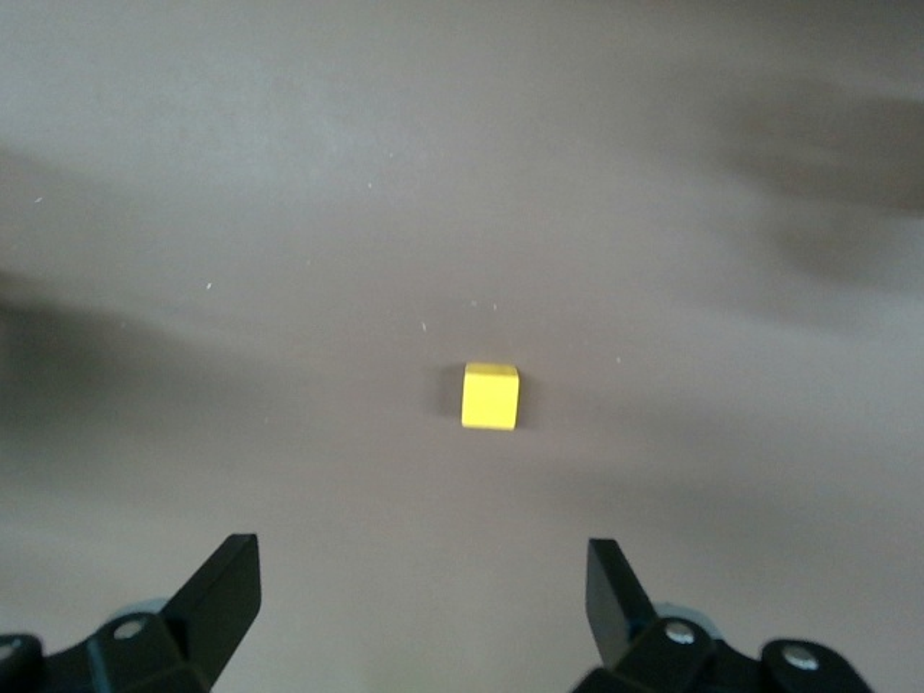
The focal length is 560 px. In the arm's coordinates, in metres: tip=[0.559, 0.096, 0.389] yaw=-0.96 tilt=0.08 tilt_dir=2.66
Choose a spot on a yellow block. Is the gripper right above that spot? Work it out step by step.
Yellow block: at (493, 383)
Going straight down, the gripper lands at: (479, 348)
Gap right in the image ≈ 0.014 m
Gap up in the image ≈ -0.026 m
Image right, in the arm's axes = (cos(yaw), sin(yaw)) = (cos(-0.96), sin(-0.96)) = (0.574, -0.819)
Image up, in the arm's axes = (-sin(yaw), cos(yaw)) = (0.819, 0.574)
Move = gap right × image right + gap up × image up = 0.014 × (0.574, -0.819) + (-0.026) × (0.819, 0.574) = (-0.013, -0.026) m
Target = tip + move = (0.559, 0.096) + (-0.013, -0.026) = (0.546, 0.070) m
Distance to move = √((-0.013)² + (-0.026)²) = 0.029 m
Lined up (within 0.02 m)? 0.029 ≥ 0.02, so no
